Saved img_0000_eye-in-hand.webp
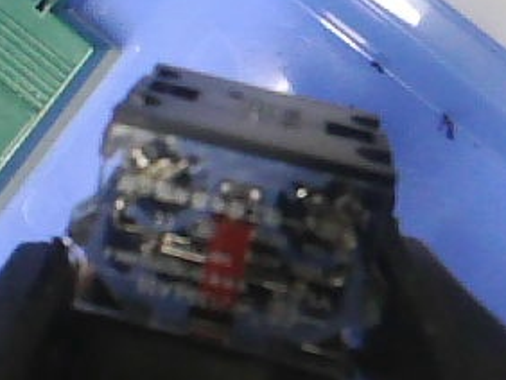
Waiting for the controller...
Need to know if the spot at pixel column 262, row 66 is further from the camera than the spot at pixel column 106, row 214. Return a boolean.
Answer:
True
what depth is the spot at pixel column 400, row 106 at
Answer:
10.9 in
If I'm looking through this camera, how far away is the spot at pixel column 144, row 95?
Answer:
4.5 in
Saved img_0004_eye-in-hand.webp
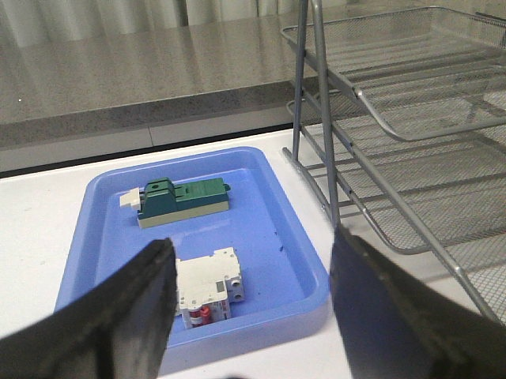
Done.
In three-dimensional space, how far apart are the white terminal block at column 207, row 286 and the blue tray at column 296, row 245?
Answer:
4.2 in
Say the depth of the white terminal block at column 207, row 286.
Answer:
14.5 in
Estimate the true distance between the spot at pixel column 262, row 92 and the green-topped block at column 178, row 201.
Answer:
11.0 in
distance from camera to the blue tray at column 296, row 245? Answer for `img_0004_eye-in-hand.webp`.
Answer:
16.5 in
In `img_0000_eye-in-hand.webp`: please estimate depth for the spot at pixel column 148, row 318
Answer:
4.3 in
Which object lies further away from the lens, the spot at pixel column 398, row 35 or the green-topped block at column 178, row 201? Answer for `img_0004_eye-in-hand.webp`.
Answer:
The spot at pixel column 398, row 35
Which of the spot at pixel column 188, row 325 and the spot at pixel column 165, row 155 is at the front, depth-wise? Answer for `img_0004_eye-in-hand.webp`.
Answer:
The spot at pixel column 188, row 325
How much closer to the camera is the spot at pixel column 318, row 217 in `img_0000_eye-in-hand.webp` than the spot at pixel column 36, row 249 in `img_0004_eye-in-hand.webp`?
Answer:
15.5 in
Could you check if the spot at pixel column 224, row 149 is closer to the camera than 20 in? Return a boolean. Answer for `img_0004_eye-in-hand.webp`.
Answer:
False
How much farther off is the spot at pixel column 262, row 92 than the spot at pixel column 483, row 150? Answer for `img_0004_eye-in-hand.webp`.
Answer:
5.3 in
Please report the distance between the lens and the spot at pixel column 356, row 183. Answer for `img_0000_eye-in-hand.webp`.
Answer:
4.1 in
